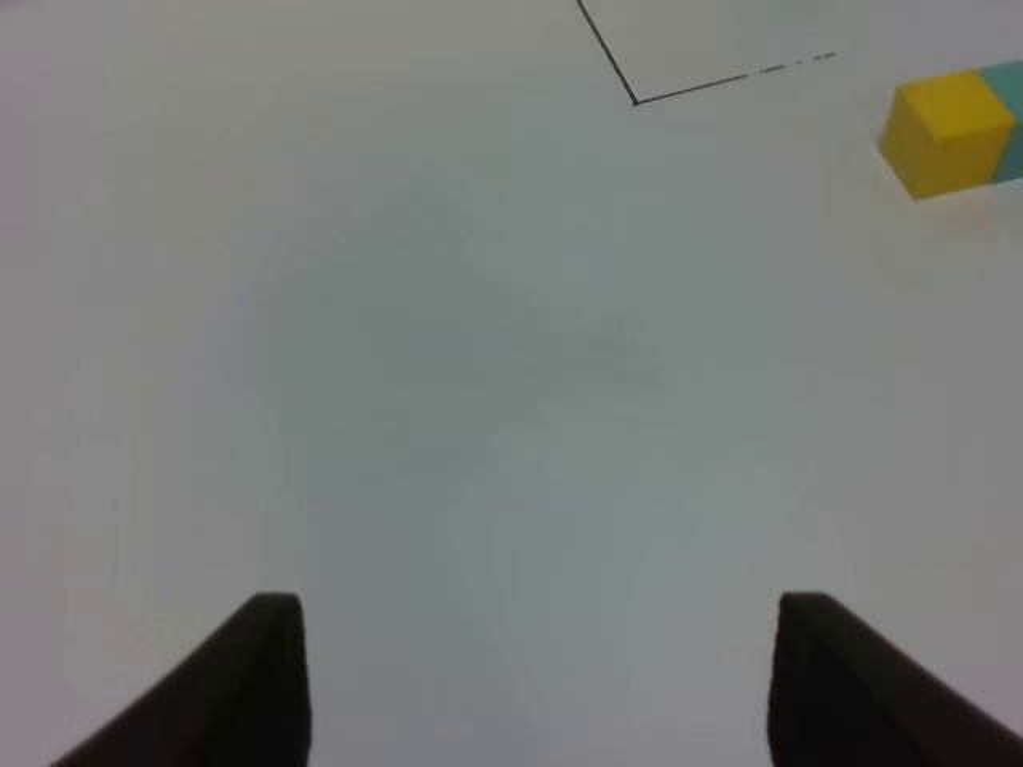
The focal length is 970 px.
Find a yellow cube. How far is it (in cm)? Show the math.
Location: (950, 127)
Endpoints: (934, 79), (960, 189)
Apparent size = sqrt((960 - 934)^2 + (189 - 79)^2) = 113 px
Real size: about 5.5 cm
Distance from the camera = focal length * real size / apparent size = 970 * 5.5 / 113 = 47.2 cm
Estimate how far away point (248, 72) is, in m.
0.553
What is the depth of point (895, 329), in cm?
43.8
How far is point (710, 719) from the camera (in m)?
0.105
